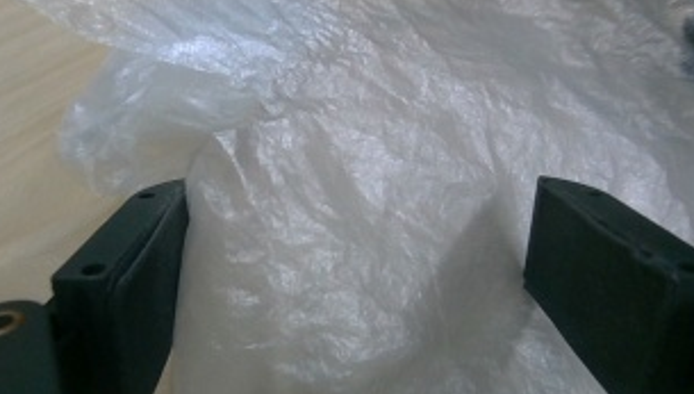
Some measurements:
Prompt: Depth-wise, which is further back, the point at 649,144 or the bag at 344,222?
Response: The point at 649,144

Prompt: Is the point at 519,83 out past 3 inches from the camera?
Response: Yep

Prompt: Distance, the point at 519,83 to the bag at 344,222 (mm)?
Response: 88 millimeters

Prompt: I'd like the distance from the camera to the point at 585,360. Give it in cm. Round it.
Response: 9 centimeters

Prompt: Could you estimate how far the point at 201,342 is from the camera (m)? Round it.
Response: 0.11 meters

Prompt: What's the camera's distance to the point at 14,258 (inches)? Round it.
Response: 5 inches

